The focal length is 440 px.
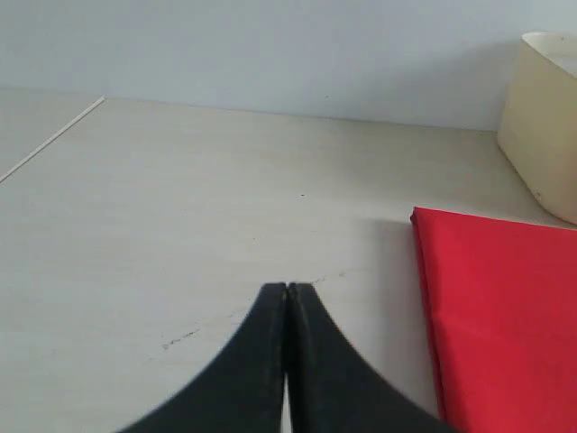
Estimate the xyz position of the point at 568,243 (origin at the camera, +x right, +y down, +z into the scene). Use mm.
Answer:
(239, 40, 381)

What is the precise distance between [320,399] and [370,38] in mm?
560

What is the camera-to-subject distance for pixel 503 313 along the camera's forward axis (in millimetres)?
313

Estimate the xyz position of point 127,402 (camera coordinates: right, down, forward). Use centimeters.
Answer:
(-9.7, 12.6, 27.3)

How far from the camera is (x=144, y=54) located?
622 mm

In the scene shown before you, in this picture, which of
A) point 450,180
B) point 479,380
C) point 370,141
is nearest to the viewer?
point 479,380

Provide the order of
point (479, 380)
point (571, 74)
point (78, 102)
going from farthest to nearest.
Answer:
point (78, 102) → point (571, 74) → point (479, 380)

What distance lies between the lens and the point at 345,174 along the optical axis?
0.509m

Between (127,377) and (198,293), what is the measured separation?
3.18 inches

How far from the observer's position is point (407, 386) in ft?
0.946

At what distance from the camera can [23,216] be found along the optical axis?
0.423 metres

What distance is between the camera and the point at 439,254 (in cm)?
35.9

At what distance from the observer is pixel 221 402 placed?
0.065 m

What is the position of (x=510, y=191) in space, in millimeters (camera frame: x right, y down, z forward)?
(244, -5, 488)

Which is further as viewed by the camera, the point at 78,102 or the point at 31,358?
the point at 78,102

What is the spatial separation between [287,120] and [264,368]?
57.0cm

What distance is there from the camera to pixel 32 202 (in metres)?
0.443

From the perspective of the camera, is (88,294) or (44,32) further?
(44,32)

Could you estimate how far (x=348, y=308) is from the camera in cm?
34.1

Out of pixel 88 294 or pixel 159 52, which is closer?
pixel 88 294

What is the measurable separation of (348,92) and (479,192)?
22.5 centimetres

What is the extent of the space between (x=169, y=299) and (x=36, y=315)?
9.4cm

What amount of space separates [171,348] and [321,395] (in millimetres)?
264
